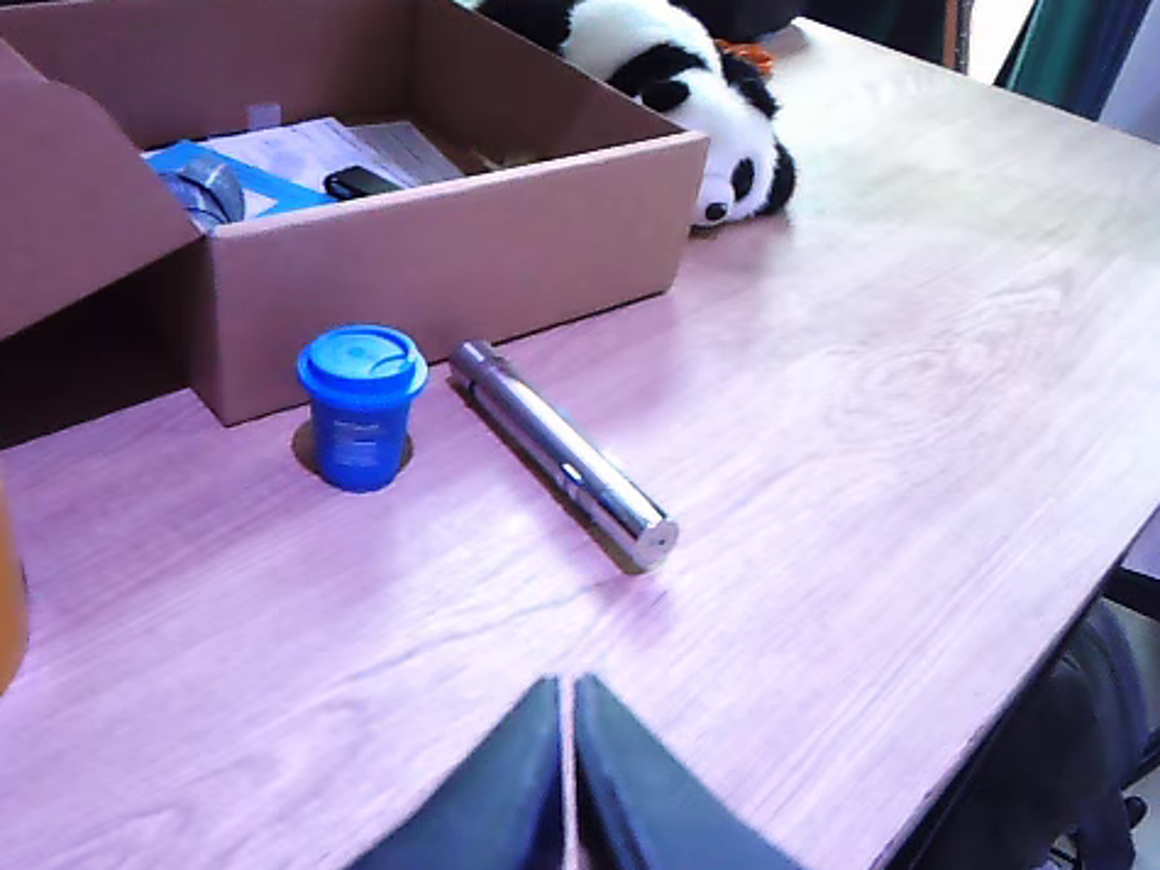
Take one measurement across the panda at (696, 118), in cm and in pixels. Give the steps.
Real span ≈ 14.4 cm
Edges: (579, 2), (784, 205)
Apparent span = √((784 − 579)² + (205 − 2)²) = 289 px
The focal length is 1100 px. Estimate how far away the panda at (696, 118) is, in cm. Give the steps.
Depth = focal length × real span ÷ apparent span = 1100 × 14.4 ÷ 289 = 54.8 cm
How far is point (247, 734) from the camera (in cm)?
26.1
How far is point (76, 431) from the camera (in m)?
0.34
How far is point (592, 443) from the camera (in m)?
0.34
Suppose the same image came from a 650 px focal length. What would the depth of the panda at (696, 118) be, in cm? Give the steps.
Depth = focal length × real span ÷ apparent span = 650 × 14.4 ÷ 289 = 32.4 cm
